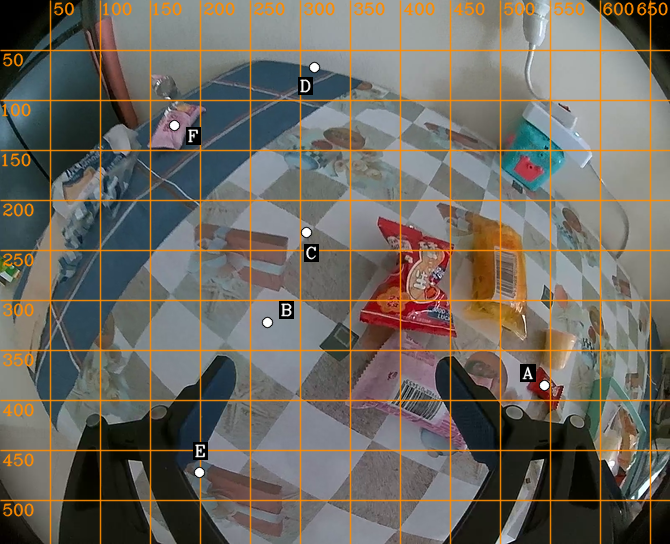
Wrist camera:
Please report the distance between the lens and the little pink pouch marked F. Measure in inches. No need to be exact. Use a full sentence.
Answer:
The little pink pouch marked F has a depth from the camera of 9 in.
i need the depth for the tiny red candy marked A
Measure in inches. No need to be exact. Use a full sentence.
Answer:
The tiny red candy marked A sits 7 in from the camera.
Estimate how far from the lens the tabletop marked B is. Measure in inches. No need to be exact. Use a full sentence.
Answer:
The tabletop marked B appears at a camera distance of 7 in.
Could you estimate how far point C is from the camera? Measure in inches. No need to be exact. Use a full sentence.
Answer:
In this image, the depth of point C is roughly 9 in.
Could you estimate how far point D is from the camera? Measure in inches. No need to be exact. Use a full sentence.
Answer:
Seen from the camera, point D lies at a depth of 14 in.
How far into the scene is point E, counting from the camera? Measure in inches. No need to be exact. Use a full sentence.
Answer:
The range from the camera to point E is 5 in.
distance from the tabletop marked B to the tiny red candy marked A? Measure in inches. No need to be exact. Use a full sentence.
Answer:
The distance of the tabletop marked B from the tiny red candy marked A is about 10 in.
